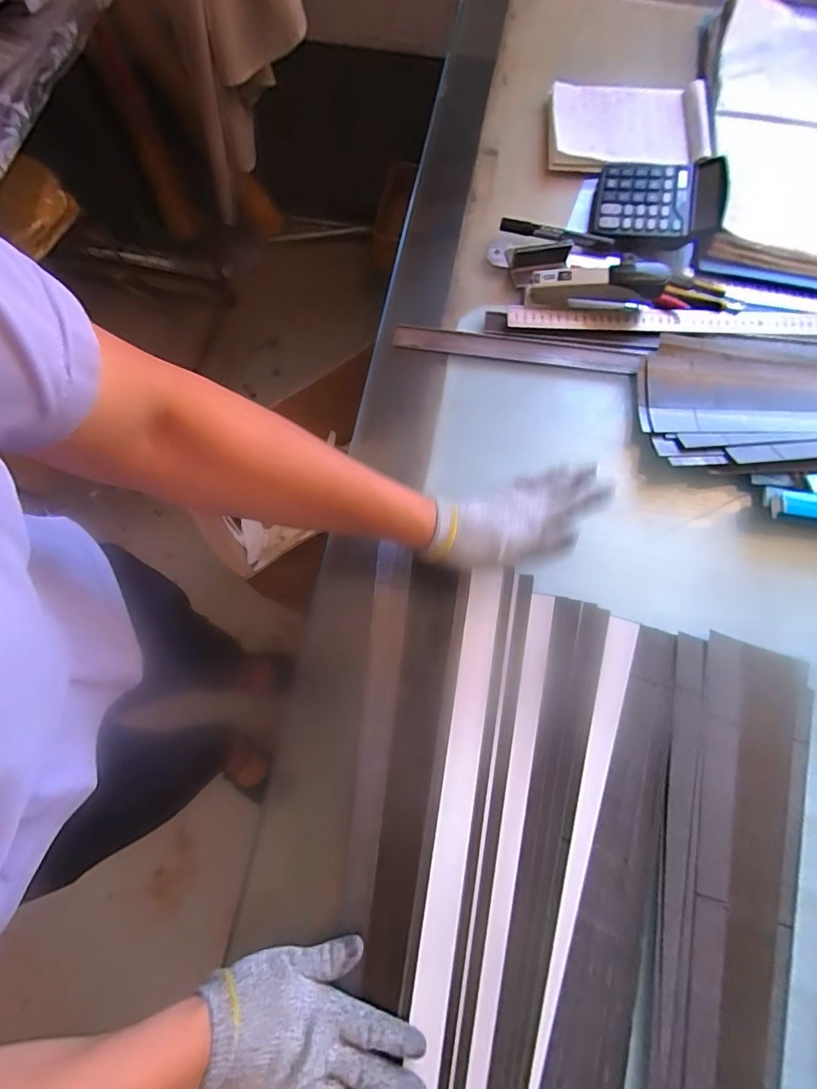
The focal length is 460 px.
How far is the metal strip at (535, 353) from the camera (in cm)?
54.1
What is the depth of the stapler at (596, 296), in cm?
54.3
